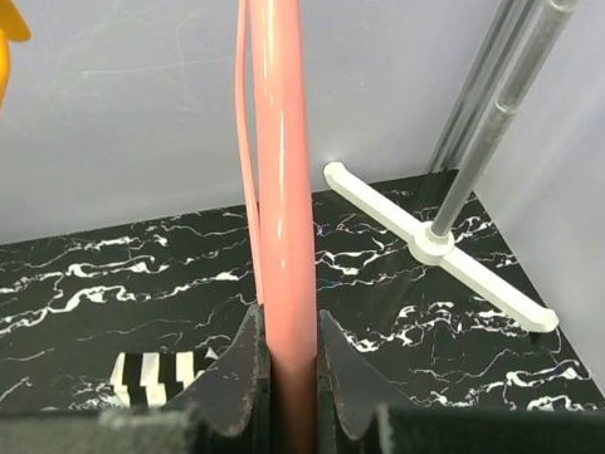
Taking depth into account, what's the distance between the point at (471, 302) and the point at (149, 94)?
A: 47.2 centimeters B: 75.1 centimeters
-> A
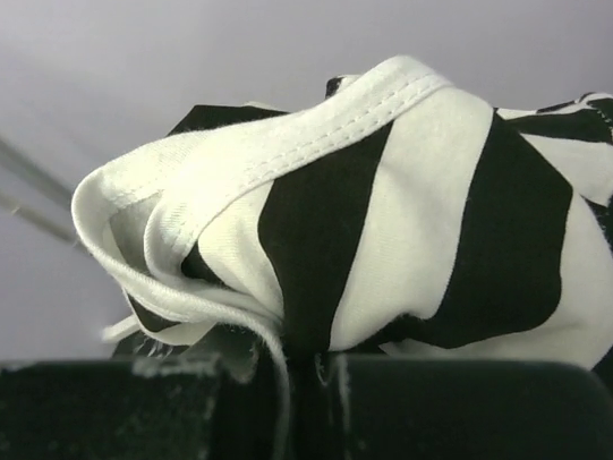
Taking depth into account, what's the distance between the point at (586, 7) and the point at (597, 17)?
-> 1.4 centimeters.
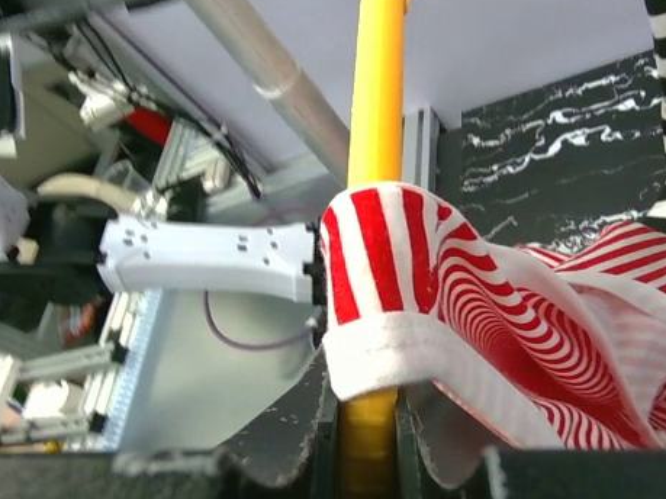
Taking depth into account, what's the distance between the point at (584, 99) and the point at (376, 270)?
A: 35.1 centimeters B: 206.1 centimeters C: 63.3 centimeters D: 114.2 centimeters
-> C
